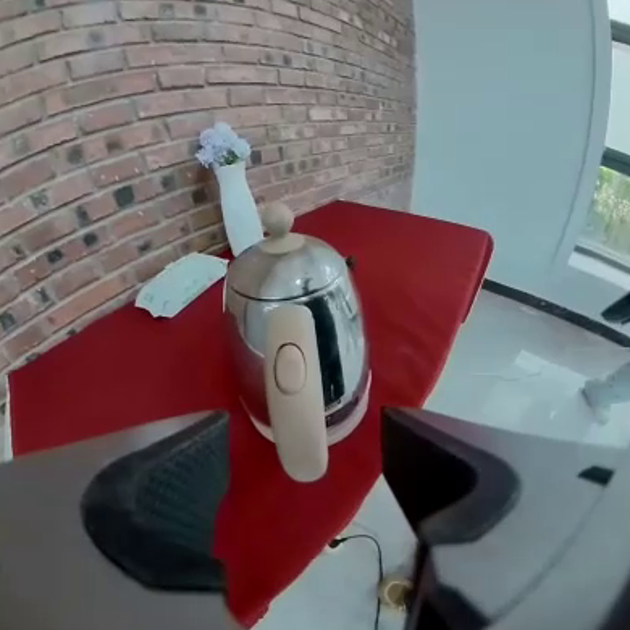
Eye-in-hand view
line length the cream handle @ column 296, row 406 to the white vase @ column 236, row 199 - 54 centimetres.
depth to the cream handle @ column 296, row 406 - 13 centimetres.
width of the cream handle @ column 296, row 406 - 3 centimetres.
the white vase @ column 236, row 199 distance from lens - 57 centimetres.
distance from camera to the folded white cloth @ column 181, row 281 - 49 centimetres.
